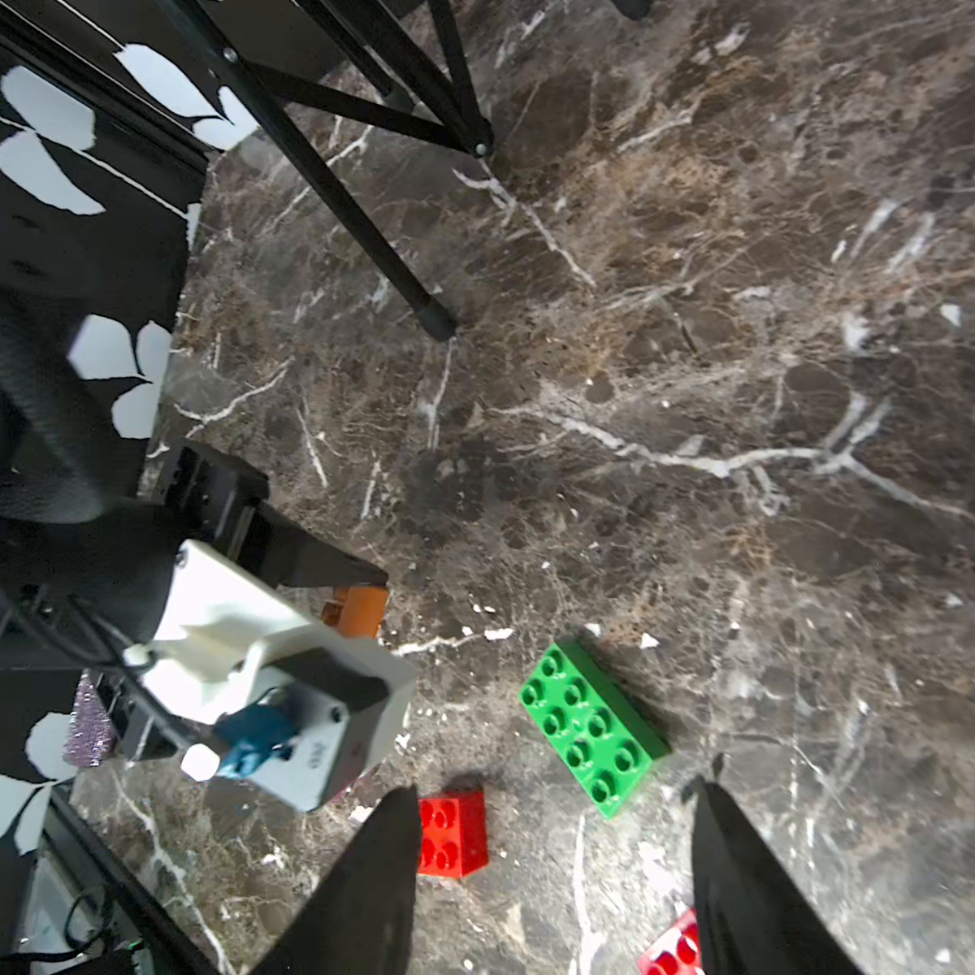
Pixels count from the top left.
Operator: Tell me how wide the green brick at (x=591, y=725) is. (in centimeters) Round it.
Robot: 4 centimeters
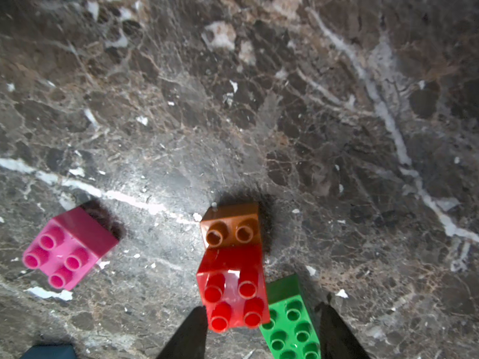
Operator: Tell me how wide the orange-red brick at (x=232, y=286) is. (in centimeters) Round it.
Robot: 3 centimeters
